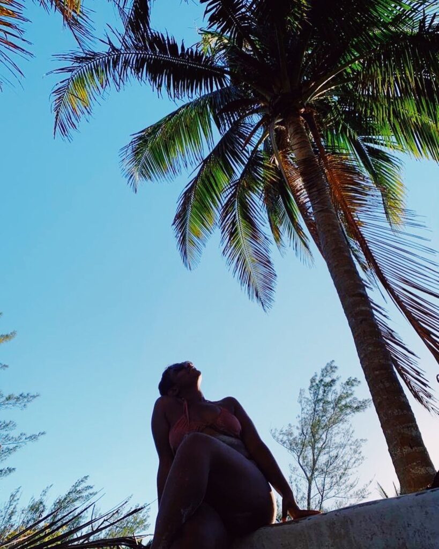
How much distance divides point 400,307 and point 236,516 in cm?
331

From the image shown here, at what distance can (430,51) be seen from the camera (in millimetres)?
4867

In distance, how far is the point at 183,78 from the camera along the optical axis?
6.93 m

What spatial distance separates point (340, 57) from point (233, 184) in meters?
2.77

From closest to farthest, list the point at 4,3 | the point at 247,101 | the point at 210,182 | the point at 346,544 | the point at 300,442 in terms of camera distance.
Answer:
1. the point at 346,544
2. the point at 4,3
3. the point at 247,101
4. the point at 210,182
5. the point at 300,442

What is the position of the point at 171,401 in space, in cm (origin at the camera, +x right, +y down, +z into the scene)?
(-24, 65, 239)

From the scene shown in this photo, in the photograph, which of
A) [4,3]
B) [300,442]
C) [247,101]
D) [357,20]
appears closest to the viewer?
[4,3]

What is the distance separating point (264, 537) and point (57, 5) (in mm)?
2677

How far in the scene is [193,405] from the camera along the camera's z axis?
2.37m

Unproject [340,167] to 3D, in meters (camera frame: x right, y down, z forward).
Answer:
(1.66, -1.47, 6.41)

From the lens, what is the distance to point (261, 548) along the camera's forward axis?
6.09ft

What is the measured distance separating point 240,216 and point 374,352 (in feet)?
15.5

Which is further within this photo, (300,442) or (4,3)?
(300,442)

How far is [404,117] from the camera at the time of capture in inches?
239

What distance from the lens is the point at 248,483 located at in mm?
1926

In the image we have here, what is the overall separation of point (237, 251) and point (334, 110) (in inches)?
113

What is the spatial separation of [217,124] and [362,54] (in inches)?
98.1

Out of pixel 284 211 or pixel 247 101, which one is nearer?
pixel 247 101

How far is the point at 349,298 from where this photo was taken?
439 cm

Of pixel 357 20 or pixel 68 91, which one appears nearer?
pixel 357 20

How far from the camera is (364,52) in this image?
555cm

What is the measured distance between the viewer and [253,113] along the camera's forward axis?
6797 mm

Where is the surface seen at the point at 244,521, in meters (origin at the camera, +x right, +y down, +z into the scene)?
(0.10, 1.01, 1.90)
